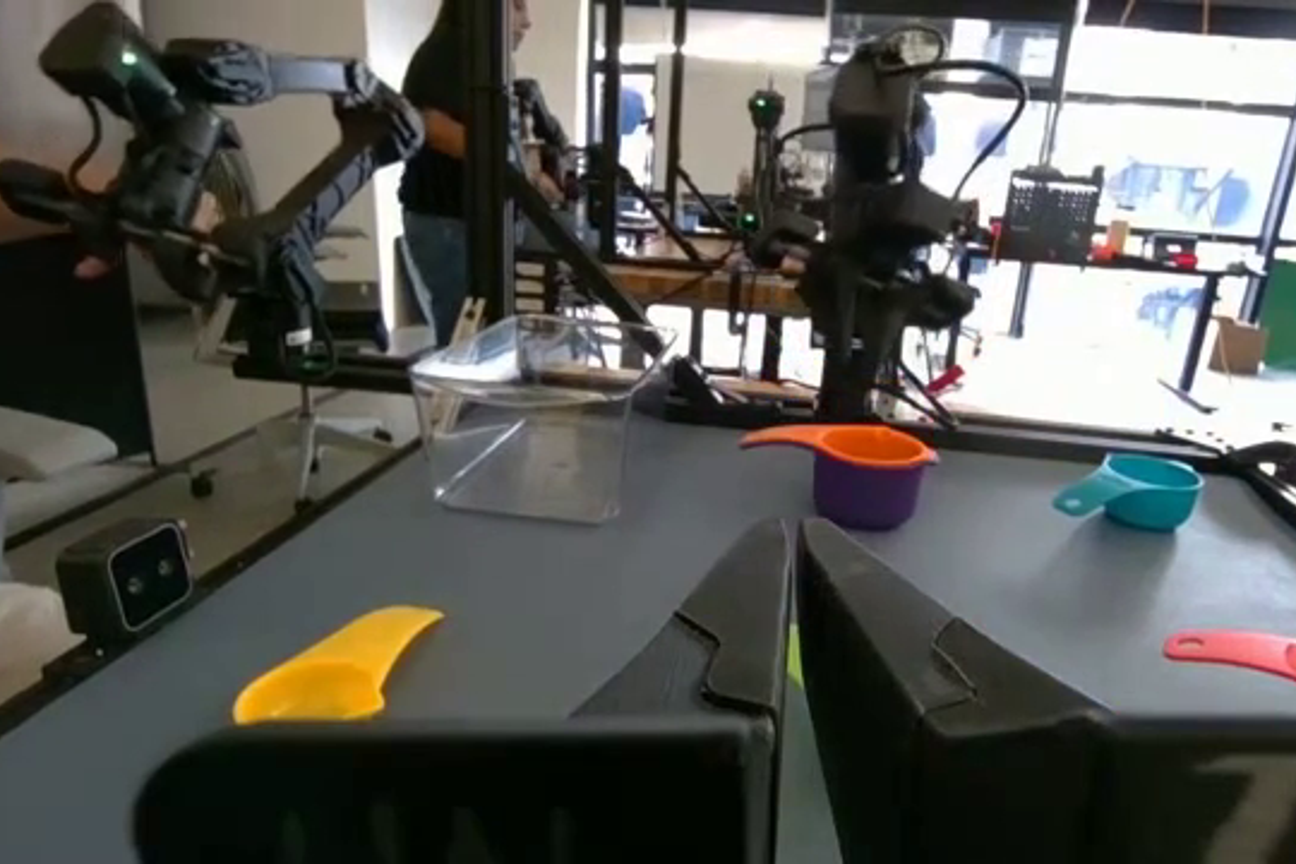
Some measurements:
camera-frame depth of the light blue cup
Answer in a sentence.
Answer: It's about 22.6 in away.
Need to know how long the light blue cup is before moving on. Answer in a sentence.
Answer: I make the light blue cup about 3.5 in.
